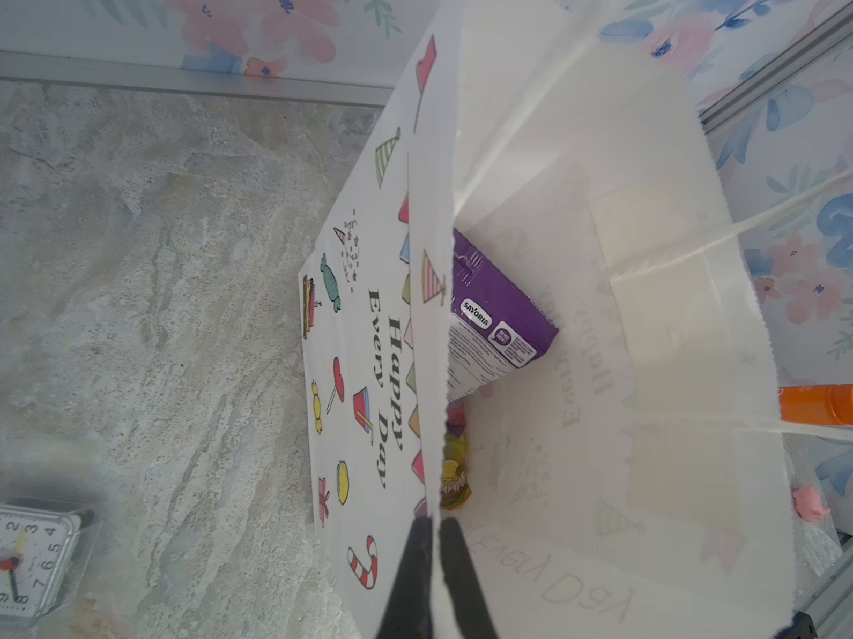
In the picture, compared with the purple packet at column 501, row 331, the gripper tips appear lower.
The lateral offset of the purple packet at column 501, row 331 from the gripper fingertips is 41 millimeters right.
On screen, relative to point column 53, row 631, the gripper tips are higher.
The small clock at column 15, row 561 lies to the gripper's left.
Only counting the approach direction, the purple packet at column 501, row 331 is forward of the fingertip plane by 146 millimeters.
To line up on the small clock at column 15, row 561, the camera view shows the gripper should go down.
